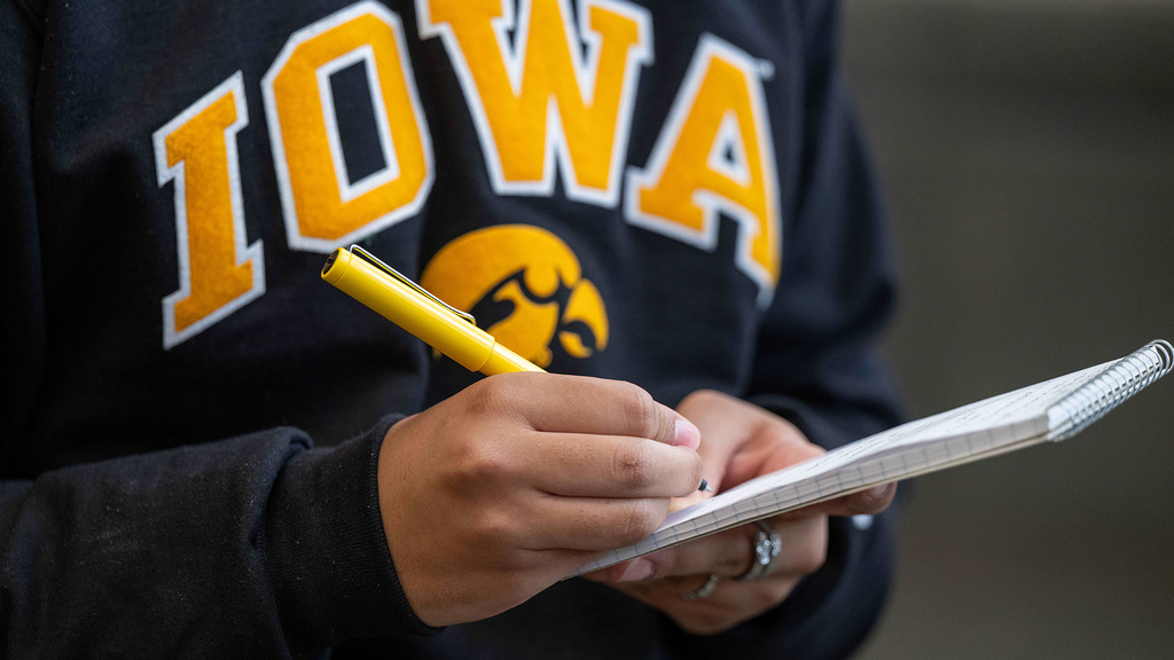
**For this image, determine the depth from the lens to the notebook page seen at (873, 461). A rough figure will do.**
322 mm

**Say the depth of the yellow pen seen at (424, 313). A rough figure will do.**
367 mm

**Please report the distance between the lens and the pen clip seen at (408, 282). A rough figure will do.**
366 mm

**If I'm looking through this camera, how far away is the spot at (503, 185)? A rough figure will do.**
490 mm

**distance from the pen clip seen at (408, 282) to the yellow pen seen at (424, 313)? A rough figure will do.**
10 mm

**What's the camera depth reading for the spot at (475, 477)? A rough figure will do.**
344 mm

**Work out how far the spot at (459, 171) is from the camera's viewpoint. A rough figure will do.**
486 mm

